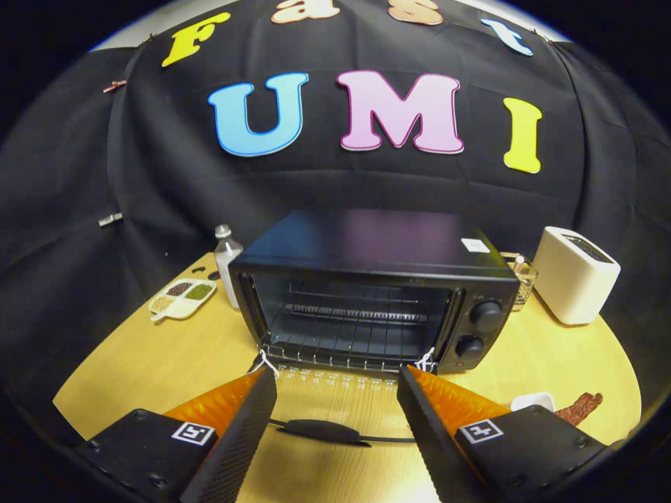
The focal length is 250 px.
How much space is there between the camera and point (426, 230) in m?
0.336

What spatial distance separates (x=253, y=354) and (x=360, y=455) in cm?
25.1

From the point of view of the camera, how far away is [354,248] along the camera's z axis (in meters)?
0.295

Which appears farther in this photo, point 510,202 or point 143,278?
point 143,278

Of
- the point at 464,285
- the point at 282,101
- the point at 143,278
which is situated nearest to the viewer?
the point at 464,285

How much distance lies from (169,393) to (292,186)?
67.6cm

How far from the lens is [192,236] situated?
81.5 centimetres

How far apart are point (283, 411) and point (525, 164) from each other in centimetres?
93.2

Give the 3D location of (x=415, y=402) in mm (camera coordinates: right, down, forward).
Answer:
(39, 82, 97)

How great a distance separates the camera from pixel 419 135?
0.612m

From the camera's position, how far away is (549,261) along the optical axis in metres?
0.405

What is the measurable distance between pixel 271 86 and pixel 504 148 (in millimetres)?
722

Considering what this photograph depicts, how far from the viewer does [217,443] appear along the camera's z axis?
56 mm

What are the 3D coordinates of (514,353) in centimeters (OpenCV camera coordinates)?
(29.4, 18.3, 30.5)

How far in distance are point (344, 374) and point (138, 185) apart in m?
0.993

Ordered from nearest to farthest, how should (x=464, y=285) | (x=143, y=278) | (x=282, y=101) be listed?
(x=464, y=285), (x=282, y=101), (x=143, y=278)

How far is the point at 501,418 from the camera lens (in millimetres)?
58

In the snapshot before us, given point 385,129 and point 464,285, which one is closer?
point 464,285

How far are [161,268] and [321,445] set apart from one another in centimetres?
94.8

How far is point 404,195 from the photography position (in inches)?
27.48

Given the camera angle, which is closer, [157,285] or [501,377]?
[501,377]

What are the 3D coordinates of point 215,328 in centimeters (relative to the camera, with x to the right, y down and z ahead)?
(-23.6, 16.8, 43.5)

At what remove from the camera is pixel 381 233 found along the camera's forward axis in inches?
13.16
